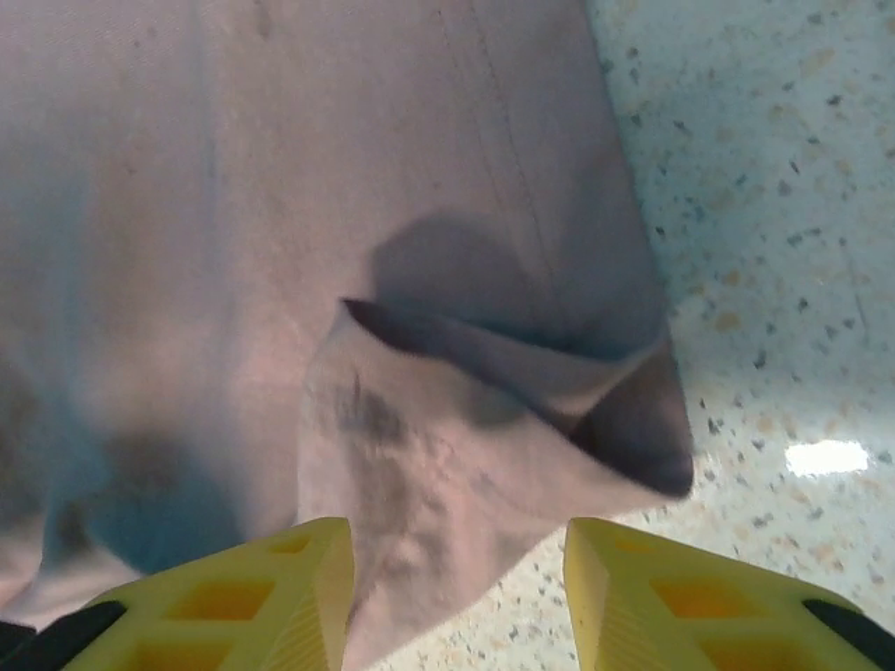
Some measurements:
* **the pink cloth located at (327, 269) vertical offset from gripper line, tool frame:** 28 mm up.
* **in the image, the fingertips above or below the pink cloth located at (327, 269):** Below.
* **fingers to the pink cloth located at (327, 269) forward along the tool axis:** 63 mm.
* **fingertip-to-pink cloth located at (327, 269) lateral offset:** 32 mm to the left.
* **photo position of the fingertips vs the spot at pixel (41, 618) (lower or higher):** Higher.
